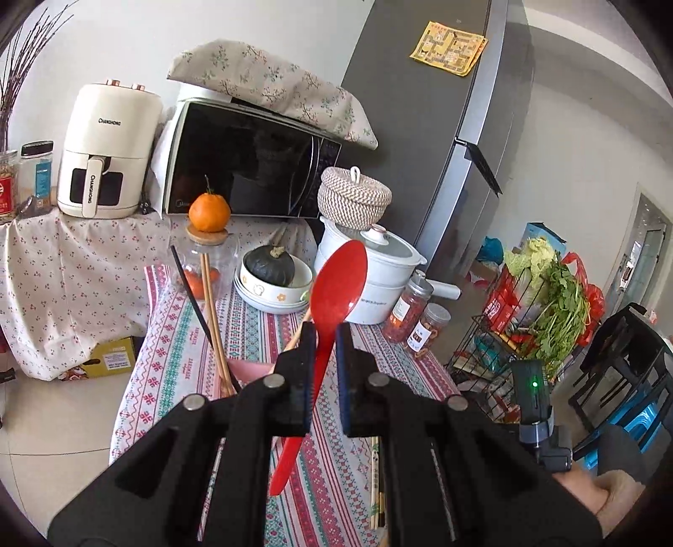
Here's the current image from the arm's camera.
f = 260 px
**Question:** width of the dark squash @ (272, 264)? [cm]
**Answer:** about 7.1 cm

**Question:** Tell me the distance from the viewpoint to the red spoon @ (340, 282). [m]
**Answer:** about 0.148 m

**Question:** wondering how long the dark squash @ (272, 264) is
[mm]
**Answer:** about 101 mm

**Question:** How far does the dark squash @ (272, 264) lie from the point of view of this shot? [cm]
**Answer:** about 47.8 cm

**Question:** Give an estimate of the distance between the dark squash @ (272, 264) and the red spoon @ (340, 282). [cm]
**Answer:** about 34.7 cm

